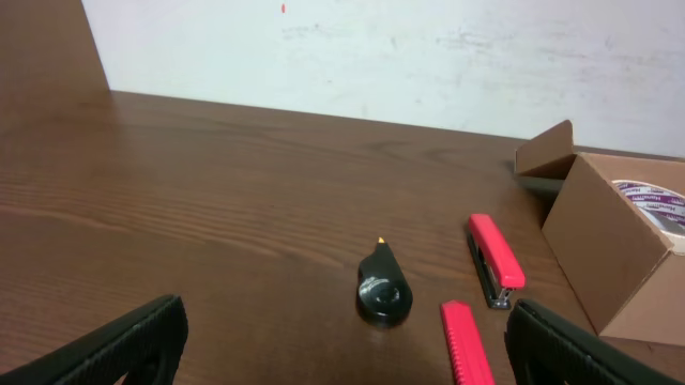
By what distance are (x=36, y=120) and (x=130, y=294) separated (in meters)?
0.443

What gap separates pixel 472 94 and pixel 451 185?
0.197 meters

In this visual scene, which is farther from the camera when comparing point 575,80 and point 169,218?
point 575,80

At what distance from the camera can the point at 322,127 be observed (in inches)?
22.80

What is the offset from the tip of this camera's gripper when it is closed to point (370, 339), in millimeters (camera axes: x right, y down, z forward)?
(21, 80, 173)

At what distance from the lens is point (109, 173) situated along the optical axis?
0.432 metres

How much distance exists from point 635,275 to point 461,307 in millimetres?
124

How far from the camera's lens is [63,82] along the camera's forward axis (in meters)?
0.573

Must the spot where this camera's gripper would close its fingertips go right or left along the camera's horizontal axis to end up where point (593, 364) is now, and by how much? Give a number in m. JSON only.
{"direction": "right", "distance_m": 0.047}

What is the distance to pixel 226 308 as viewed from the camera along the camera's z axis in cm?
28.3

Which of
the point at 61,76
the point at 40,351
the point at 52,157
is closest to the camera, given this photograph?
the point at 40,351

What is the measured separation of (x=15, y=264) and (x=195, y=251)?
0.152 m

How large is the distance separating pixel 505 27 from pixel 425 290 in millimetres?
414

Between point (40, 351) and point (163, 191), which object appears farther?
point (163, 191)

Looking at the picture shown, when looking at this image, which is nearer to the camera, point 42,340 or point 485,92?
point 42,340

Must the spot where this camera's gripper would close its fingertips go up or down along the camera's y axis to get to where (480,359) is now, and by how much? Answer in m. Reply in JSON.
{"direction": "down", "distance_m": 0.083}

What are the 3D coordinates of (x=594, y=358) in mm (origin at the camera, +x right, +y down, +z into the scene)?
(47, 31, 64)

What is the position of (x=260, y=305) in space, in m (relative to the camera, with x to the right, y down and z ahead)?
(-0.070, 0.093, 0.288)

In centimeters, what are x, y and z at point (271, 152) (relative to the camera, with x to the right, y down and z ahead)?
(-10.5, -5.9, 50.0)

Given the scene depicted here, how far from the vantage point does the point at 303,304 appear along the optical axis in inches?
11.47

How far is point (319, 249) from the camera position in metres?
0.345

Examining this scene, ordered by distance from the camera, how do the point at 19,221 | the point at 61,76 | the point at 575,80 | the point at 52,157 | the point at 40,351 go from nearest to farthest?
1. the point at 40,351
2. the point at 19,221
3. the point at 52,157
4. the point at 575,80
5. the point at 61,76

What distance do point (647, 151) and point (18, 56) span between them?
0.988m

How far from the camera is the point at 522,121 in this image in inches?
22.65

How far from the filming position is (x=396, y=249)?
1.154ft

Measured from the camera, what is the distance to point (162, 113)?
590 mm

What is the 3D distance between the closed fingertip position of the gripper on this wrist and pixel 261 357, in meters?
0.187
